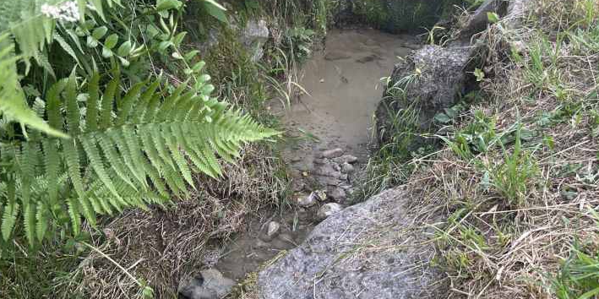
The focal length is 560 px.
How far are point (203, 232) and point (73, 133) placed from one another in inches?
49.9

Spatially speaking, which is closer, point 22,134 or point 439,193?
point 22,134

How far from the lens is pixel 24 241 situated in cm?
217

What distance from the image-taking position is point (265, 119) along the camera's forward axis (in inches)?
140

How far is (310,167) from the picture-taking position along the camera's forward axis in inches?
140

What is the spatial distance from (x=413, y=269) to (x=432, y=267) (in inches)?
3.1

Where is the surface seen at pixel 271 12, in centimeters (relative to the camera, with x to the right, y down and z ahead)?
(-18, -90, 369)

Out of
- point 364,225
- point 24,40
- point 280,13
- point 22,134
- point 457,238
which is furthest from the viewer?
point 280,13

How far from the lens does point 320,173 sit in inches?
139

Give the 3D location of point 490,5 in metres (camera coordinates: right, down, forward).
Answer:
(1.30, -0.98, 3.74)

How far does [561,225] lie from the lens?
203cm

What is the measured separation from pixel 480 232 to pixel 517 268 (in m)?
0.22

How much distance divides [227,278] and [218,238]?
0.23 meters

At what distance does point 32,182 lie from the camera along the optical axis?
1621 mm

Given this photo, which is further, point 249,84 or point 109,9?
point 249,84

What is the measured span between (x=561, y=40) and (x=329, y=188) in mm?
1566

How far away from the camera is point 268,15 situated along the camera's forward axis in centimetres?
366

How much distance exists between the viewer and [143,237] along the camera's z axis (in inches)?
102

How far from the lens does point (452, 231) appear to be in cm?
219

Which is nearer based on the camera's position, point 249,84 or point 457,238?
point 457,238

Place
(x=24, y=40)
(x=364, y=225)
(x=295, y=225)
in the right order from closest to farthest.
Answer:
(x=24, y=40)
(x=364, y=225)
(x=295, y=225)

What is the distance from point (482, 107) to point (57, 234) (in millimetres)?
2117

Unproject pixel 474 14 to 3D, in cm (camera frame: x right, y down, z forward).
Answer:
(119, -91, 373)
